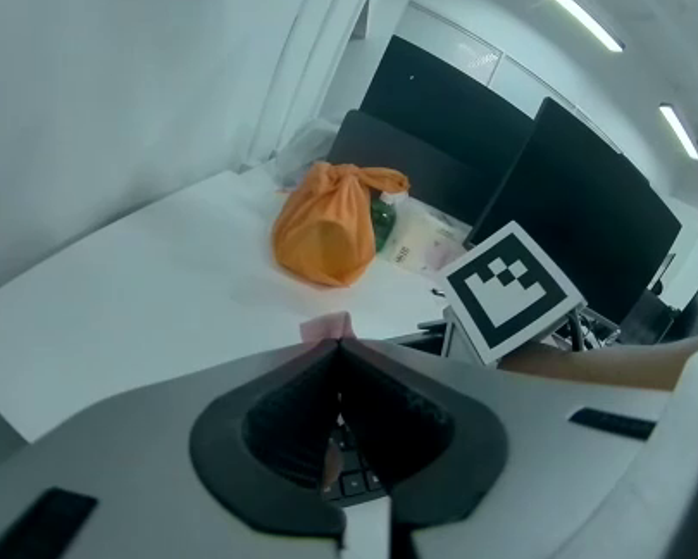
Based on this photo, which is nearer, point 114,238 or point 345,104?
point 114,238

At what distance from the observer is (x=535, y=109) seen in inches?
86.29

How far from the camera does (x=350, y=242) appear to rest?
0.353 meters

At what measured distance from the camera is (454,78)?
1.595 feet

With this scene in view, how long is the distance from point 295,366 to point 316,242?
0.264 metres

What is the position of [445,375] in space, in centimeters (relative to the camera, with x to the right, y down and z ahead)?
(3.2, 3.2, 8.5)

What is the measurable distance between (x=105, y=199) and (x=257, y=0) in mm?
465

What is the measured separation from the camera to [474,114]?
0.534 m

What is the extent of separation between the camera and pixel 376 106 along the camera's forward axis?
0.536m

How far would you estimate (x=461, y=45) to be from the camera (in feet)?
6.104

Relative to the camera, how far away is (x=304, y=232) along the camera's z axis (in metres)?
0.339

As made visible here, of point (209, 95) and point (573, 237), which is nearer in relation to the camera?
point (209, 95)

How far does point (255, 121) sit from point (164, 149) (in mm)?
402

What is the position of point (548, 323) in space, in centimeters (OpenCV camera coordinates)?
(10.4, 2.7, 12.2)

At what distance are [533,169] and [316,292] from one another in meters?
0.430

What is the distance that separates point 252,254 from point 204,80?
325 millimetres

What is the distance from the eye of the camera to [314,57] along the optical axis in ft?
2.654

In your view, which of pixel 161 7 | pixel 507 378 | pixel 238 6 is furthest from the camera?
pixel 238 6

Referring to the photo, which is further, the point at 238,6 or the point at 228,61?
the point at 228,61

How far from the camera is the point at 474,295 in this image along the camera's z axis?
148 mm

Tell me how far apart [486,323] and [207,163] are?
60.6 cm

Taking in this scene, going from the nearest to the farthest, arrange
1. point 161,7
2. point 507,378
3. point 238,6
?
point 507,378, point 161,7, point 238,6

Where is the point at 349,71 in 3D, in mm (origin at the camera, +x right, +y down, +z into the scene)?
(21, -2026, 2041)
